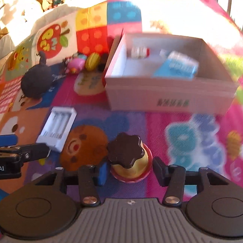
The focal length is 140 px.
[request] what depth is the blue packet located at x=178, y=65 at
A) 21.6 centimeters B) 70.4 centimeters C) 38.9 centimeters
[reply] A)
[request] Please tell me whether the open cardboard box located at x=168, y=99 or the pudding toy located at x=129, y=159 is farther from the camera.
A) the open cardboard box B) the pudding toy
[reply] A)
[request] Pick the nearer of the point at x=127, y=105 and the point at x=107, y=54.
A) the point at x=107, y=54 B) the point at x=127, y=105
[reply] B)
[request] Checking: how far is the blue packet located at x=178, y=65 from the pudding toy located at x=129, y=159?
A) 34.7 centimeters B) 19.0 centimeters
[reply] B)
